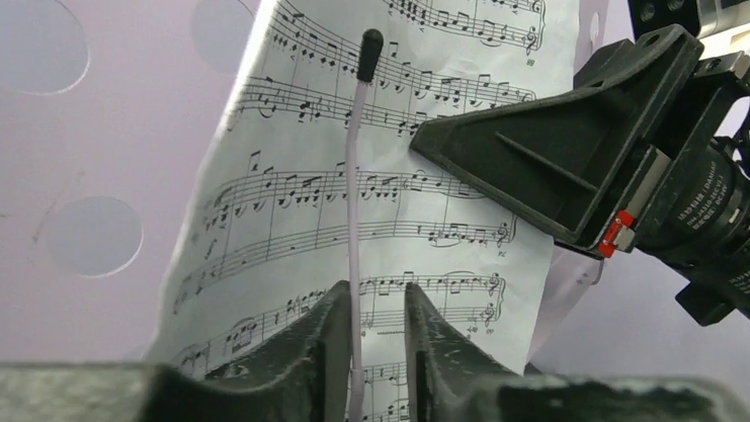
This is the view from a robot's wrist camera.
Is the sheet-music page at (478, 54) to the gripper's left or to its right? right
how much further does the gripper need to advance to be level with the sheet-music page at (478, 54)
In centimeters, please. 9.7
